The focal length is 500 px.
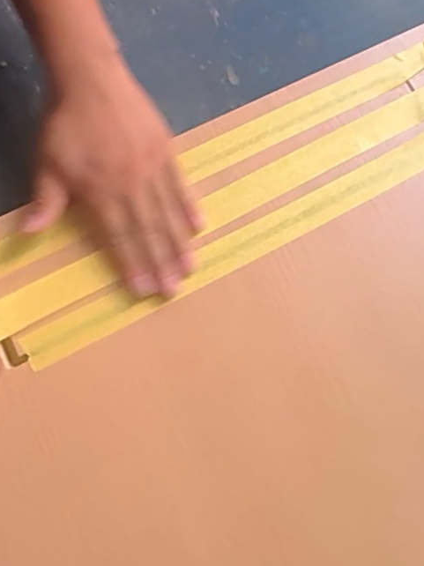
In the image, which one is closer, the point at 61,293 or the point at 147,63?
the point at 61,293

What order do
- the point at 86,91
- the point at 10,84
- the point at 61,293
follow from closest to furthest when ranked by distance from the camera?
the point at 86,91
the point at 61,293
the point at 10,84

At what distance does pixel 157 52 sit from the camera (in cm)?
43.5

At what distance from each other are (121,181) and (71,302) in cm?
10.1

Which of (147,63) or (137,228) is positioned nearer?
(137,228)

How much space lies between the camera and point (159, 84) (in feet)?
1.43

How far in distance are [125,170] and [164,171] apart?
1.29 inches

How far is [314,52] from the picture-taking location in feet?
1.44

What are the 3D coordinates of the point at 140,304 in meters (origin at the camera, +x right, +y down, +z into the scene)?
(-0.055, 0.013, 0.392)

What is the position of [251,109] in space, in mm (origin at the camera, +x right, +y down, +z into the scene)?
(35, -150, 416)

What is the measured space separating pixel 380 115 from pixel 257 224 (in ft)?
0.48

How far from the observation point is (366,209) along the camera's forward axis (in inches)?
16.57

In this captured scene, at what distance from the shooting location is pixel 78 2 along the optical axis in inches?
13.35

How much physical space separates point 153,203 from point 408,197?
0.704ft

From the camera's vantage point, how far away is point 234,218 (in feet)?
1.33

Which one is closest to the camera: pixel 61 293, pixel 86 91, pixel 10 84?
pixel 86 91

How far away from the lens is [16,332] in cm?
38.3

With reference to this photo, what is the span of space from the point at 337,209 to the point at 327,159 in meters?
0.04

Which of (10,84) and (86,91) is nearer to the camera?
(86,91)

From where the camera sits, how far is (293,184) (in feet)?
1.36

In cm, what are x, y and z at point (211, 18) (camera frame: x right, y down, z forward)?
(0.0, -25.4, 44.4)

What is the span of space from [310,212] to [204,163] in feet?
0.31

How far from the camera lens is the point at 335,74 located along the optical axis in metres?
0.43
